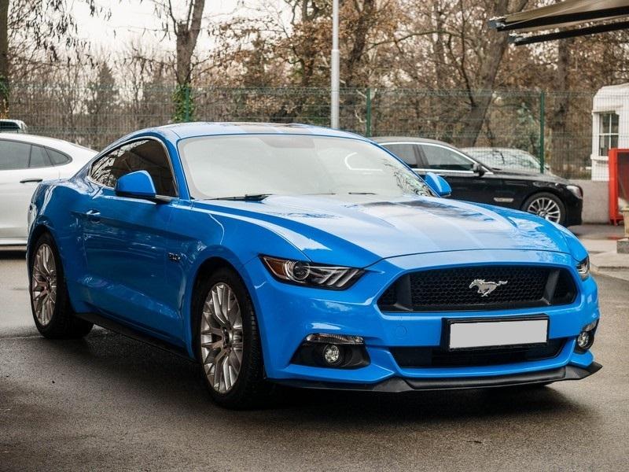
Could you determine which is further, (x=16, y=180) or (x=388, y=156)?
(x=16, y=180)

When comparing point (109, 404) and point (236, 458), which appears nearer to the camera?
point (236, 458)

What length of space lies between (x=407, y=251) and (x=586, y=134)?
18627 mm

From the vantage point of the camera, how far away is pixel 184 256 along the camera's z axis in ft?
20.1

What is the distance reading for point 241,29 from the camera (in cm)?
3469

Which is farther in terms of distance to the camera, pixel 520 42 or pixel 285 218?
pixel 520 42

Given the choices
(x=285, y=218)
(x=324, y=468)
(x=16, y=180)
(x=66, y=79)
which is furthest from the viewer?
(x=66, y=79)

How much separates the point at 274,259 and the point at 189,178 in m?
1.34

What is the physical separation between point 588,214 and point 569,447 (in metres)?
18.1

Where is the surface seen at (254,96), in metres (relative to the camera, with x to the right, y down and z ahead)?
(-1.19, -2.76, 23.19)

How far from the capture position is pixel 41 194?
8484 millimetres

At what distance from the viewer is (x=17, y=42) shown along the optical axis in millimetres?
40875

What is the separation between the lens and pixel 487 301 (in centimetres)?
550

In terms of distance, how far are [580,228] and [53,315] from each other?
48.1 ft

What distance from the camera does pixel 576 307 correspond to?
5719 millimetres

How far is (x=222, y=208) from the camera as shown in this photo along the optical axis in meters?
6.11

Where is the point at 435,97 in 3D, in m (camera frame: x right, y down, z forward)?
(2.36, -2.70, 22.91)

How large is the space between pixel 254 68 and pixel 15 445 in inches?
1206

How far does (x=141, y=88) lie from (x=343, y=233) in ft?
58.6

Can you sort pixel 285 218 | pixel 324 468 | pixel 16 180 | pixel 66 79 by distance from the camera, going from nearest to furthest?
pixel 324 468 < pixel 285 218 < pixel 16 180 < pixel 66 79

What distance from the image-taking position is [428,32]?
3462 centimetres

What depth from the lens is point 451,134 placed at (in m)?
23.0

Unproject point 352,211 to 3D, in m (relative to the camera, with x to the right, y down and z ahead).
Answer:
(0.19, -0.13, 5.99)
